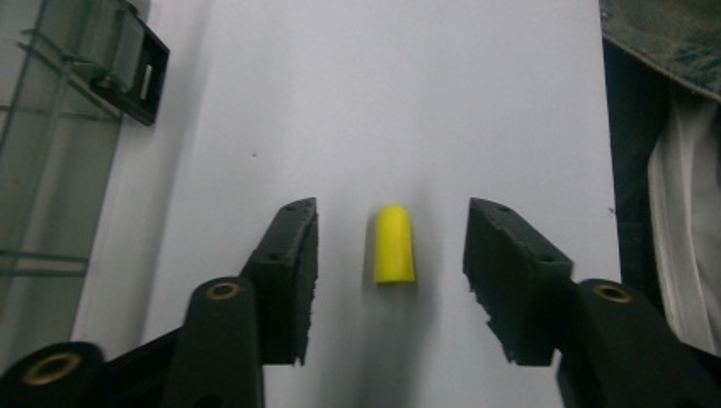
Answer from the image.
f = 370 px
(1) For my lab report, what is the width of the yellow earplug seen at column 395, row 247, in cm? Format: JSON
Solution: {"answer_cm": 1}
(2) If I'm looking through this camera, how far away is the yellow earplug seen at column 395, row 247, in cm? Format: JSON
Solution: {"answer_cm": 11}
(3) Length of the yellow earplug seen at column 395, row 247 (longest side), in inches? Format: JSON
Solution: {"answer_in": 1}
